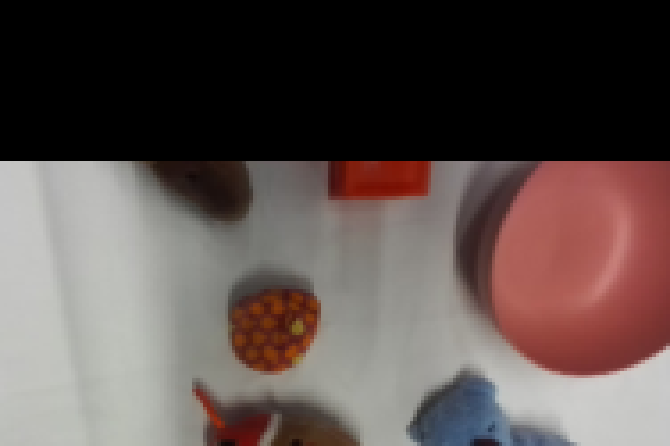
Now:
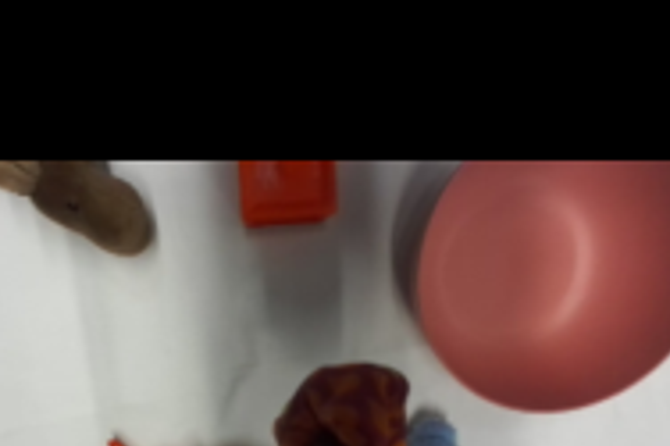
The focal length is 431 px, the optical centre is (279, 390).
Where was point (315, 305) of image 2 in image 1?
[384, 274]
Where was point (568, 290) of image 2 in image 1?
[603, 271]
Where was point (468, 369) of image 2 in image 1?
[517, 337]
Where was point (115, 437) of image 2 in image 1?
[197, 385]
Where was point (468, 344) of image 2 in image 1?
[515, 314]
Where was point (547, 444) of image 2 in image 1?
[565, 402]
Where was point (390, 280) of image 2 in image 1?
[452, 254]
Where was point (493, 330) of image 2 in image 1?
[536, 303]
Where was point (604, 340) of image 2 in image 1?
[629, 316]
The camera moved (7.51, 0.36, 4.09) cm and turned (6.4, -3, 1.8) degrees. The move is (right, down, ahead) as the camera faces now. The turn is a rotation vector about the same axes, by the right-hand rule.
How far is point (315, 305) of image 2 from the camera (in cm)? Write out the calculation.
In image 1: (384, 274)
Lens distortion: small
Corrected for the turn = (384, 274) rotated by (-6.4, 3, -1.8) degrees = (402, 320)
Shift in x = 402 - 315 = 87 px
Pixels from centre = 402 - 279 = 123 px
Depth = (focal length × move right - pixels from centre × move ahead) / shift = (431 × 7.51 - 123 × 4.09) / 87 = (3236.81 - 503.07) / 87 = 2733.74 / 87 = 31.4 cm
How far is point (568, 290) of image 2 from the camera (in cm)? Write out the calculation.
In image 1: (603, 271)
Lens distortion: small
Corrected for the turn = (603, 271) rotated by (-6.4, 3, -1.8) degrees = (627, 307)
Shift in x = 627 - 568 = 59 px
Pixels from centre = 627 - 279 = 348 px
Depth = (focal length × move right - pixels from centre × move ahead) / shift = (431 × 7.51 - 348 × 4.09) / 59 = (3236.81 - 1423.32) / 59 = 1813.49 / 59 = 30.7 cm
